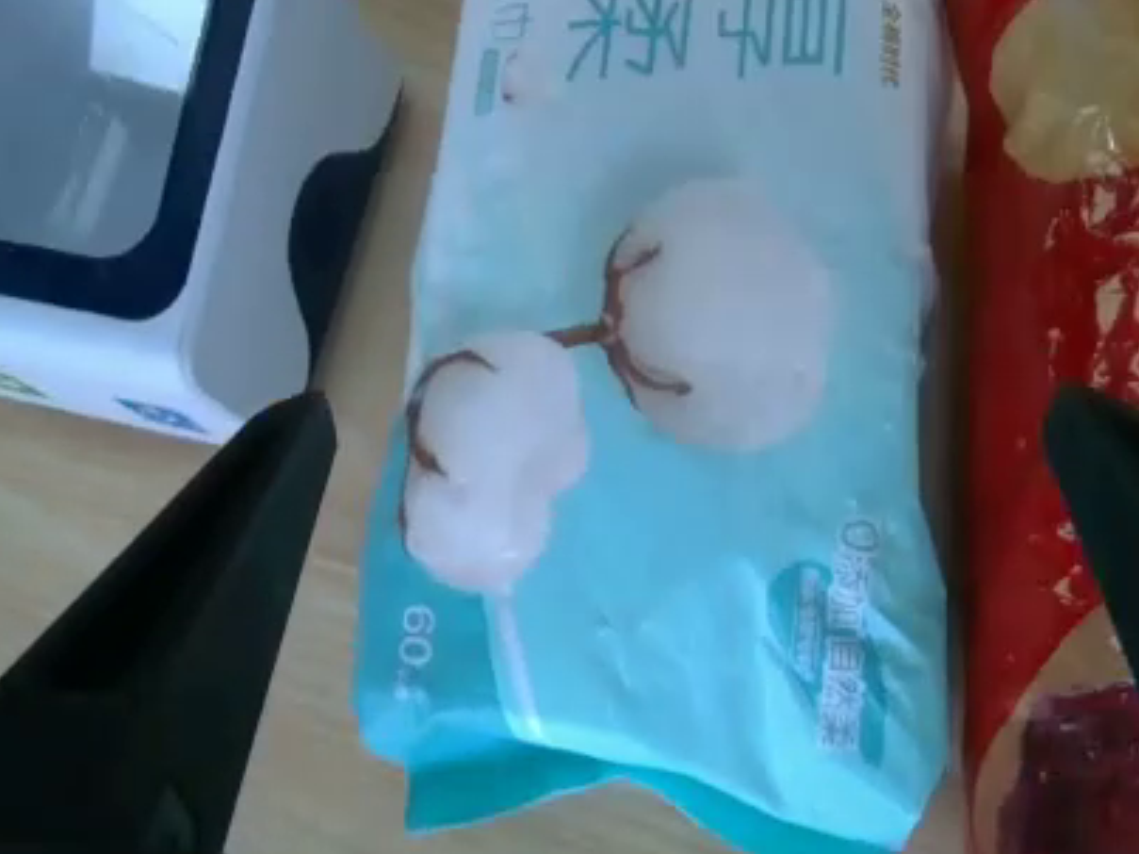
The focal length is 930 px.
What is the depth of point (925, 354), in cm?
17.9
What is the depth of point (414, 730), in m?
0.171
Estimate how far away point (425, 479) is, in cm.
17.6
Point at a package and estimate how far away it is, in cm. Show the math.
Pixel: (651, 583)
Edges: (399, 425), (917, 425)
Span in the image = 917 − 399 = 518 px
Actual span ≈ 9.8 cm
Distance = focal length × actual span / span in the image = 930 × 9.8 / 518 = 17.6 cm
